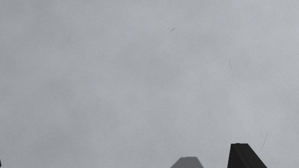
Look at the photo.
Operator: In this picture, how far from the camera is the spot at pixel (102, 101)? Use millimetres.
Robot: Maybe 139 millimetres.
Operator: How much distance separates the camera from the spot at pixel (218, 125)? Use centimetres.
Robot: About 13.9 centimetres.
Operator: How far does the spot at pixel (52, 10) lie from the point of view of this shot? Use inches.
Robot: Estimated at 5.7 inches.
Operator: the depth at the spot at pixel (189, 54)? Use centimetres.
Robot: It's 14.4 centimetres away.
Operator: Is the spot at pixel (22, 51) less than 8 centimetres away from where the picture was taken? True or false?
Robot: False.
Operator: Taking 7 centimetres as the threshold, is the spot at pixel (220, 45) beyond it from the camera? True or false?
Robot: True.
